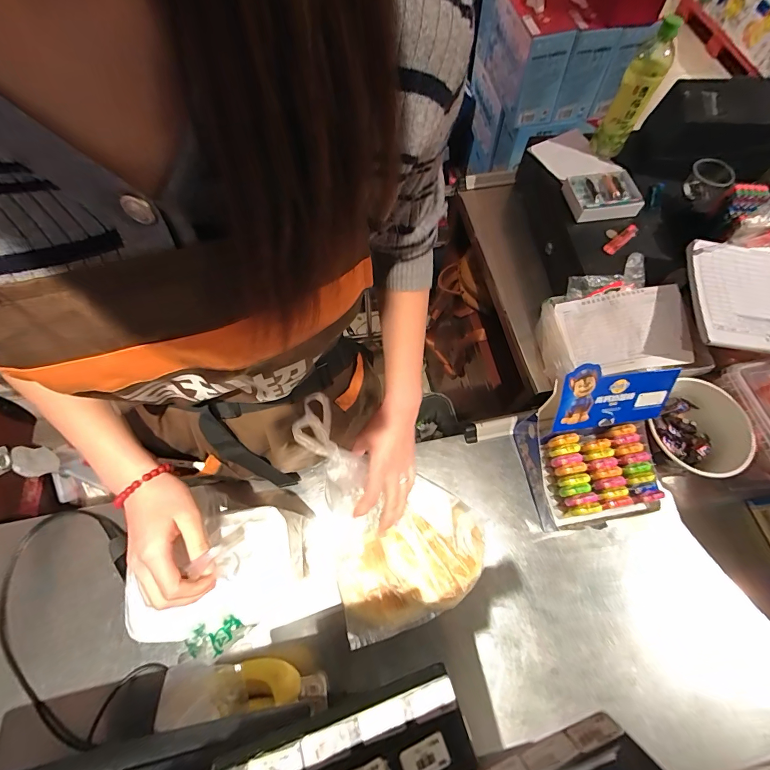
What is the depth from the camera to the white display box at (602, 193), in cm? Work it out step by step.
Opposite edges: (565, 202), (640, 192)
True size across the view ≈ 14.3 cm
Size in the image = √((640 − 565)² + (202 − 192)²) = 76 px
Focal length ≈ 380 px
Distance = focal length × true size ÷ size in the image = 380 × 14.3 ÷ 76 = 71.5 cm
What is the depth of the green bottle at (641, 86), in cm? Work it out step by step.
Opposite edges: (679, 16), (596, 155)
True size across the view ≈ 30.1 cm
Size in the image = √((679 − 596)² + (155 − 16)²) = 162 px
Distance = focal length × true size ÷ size in the image = 380 × 30.1 ÷ 162 = 70.6 cm
